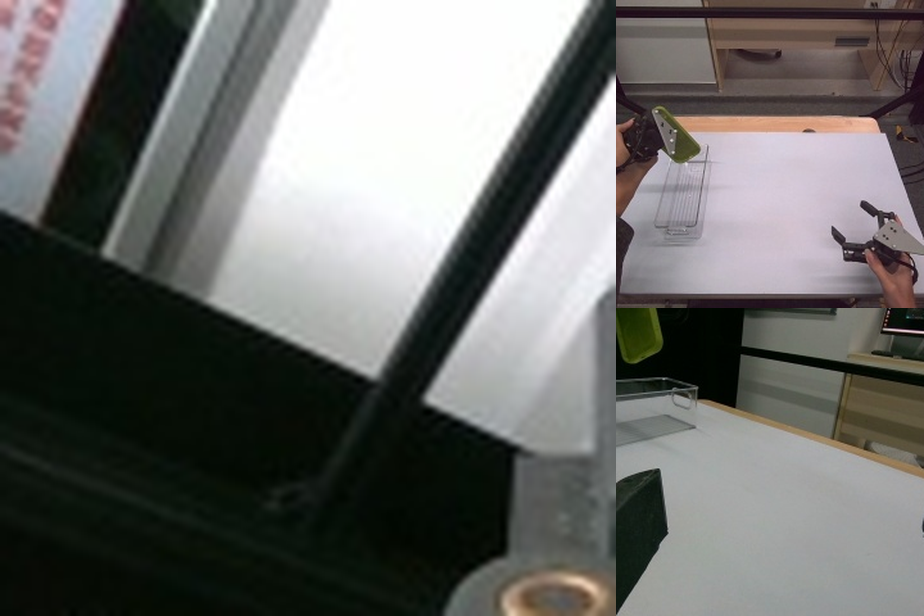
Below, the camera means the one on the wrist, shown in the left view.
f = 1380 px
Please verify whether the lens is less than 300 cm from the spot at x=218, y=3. yes
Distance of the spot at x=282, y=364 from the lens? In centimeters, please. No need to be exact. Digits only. 130
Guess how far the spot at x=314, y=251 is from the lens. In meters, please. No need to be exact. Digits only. 1.47
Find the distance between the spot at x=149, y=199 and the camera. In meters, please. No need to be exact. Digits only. 1.45
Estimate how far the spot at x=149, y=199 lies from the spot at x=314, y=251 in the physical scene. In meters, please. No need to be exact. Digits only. 0.17
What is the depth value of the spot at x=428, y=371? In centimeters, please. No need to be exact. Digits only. 119
